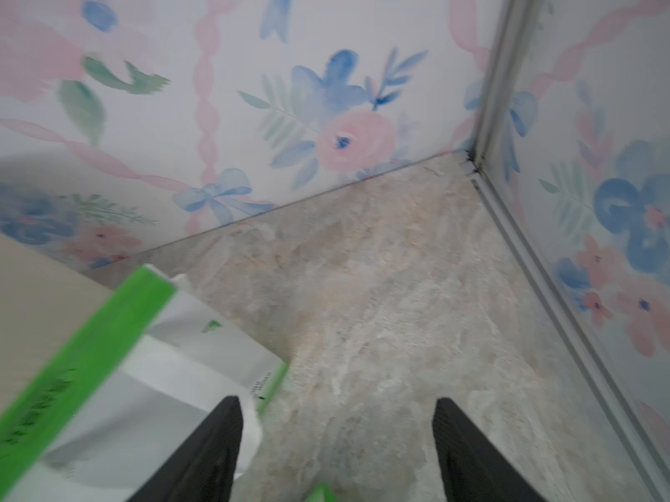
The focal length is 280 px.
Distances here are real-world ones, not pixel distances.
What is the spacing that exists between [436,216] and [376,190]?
0.414ft

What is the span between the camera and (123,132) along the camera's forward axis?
42.1 centimetres

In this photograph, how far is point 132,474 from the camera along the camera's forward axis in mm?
230

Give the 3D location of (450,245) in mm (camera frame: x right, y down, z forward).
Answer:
(195, -8, 467)

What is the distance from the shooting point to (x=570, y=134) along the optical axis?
0.338 meters

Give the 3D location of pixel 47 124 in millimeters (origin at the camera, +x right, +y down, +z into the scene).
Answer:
(-390, -161, 395)

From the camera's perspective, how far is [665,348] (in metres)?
0.286

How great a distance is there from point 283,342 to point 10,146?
465 mm

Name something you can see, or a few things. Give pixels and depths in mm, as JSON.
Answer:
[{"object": "bag", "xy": [89, 369], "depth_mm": 190}]

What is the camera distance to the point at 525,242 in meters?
0.460

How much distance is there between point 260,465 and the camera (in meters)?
0.377

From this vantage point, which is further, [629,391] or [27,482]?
[629,391]

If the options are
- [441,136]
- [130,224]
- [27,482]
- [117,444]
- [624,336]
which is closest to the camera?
[27,482]

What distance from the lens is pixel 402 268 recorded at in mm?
466

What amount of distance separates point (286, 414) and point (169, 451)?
17.3 centimetres

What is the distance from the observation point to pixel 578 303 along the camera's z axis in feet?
1.290

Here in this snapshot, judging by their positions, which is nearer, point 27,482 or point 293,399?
point 27,482

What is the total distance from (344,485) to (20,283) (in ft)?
1.376
